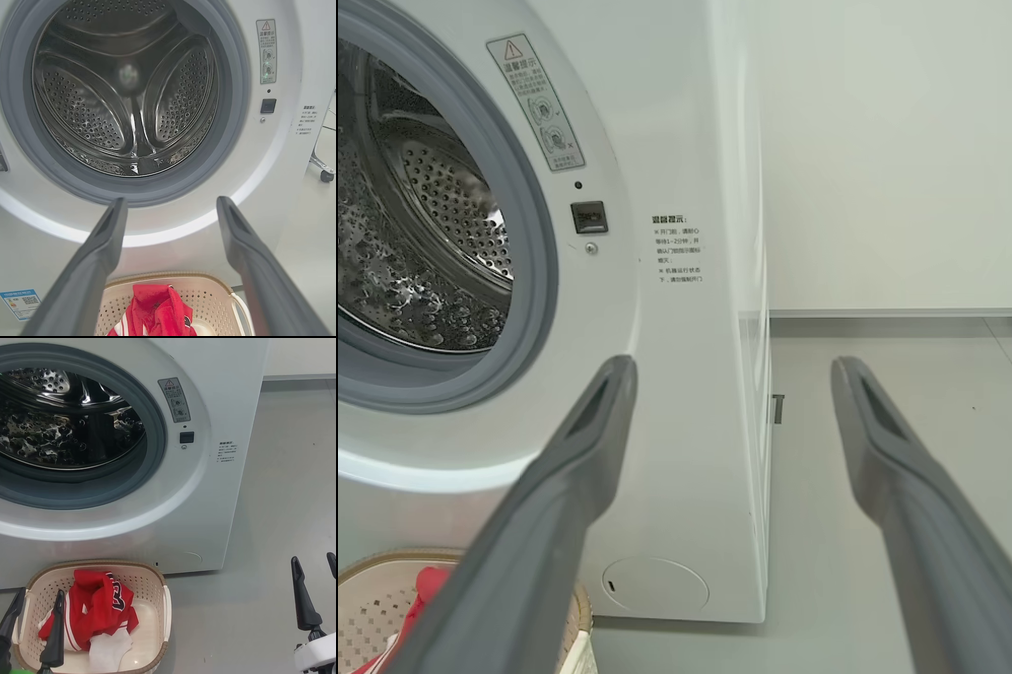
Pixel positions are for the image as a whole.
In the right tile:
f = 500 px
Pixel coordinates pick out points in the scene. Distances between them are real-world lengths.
1. Please give distance of point (736, 325) from point (729, 435). Round it.
9cm
2. How far does the white wheeled partition located at (927, 145) lie from the point of view of this shot? Round it.
71cm
3. Could you work out the distance between point (779, 259) and the white wheeled partition located at (927, 145)? Round it.
30cm
4. How do point (946, 547) and point (779, 259) compare, which is closer to the camera?
point (946, 547)
5. does the camera sit more than 80cm from point (729, 435)
(Y/N)
N
6. Report the depth value at point (955, 204). Round it.
76cm
7. does point (636, 51) sit further than 10cm away from the lens
(Y/N)
Y
